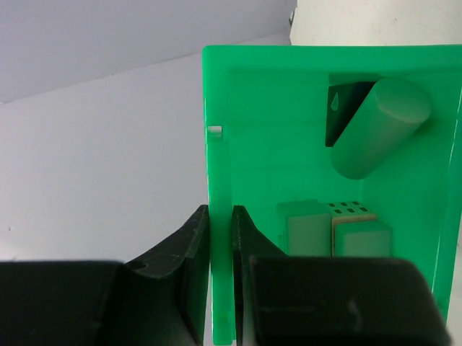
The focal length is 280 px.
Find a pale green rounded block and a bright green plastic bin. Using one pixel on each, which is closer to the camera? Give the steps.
Pale green rounded block: pixel (395, 107), depth ≈ 13.5 cm
Bright green plastic bin: pixel (265, 93), depth ≈ 18.1 cm
Compare the depths: 13.5 < 18.1
Closer to the camera: pale green rounded block
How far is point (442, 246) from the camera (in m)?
0.14
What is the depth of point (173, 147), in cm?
55.7
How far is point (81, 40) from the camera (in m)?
0.49
